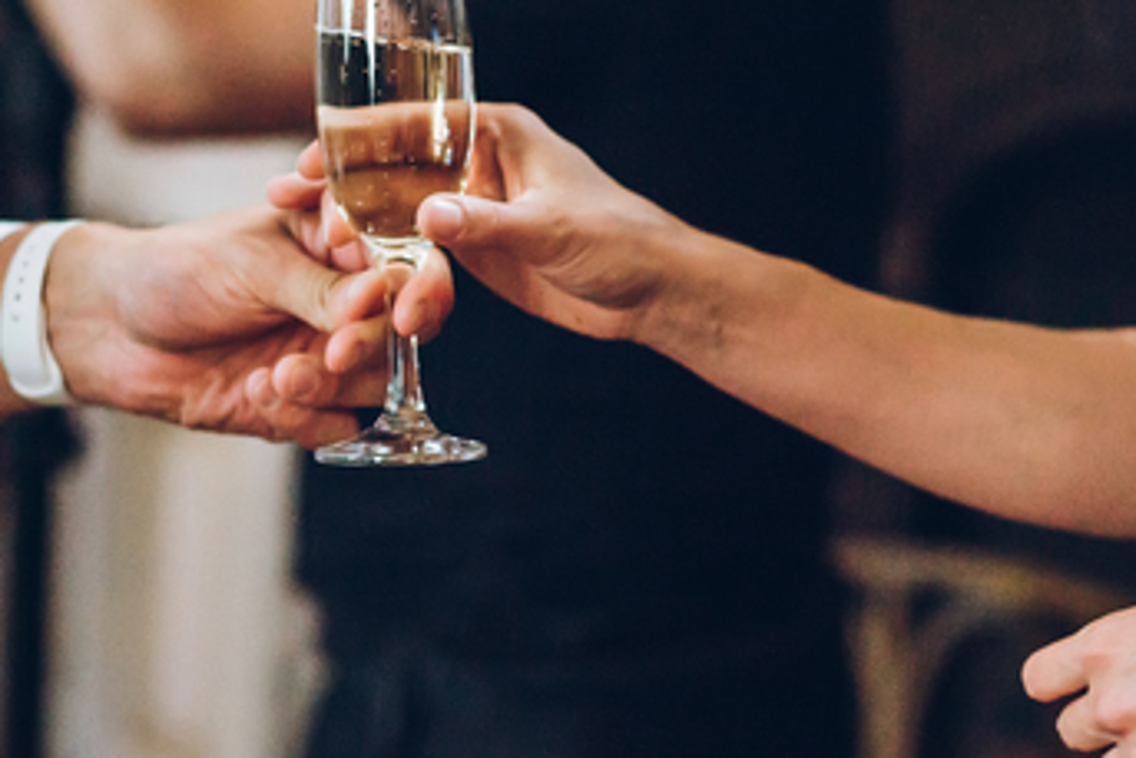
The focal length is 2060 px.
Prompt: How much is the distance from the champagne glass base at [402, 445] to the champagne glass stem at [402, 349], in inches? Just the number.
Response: 1.7

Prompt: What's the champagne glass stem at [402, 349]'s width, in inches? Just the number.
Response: 0.4

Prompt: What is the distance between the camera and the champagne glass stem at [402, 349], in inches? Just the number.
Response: 31.6

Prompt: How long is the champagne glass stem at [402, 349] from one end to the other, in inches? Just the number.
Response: 2.8

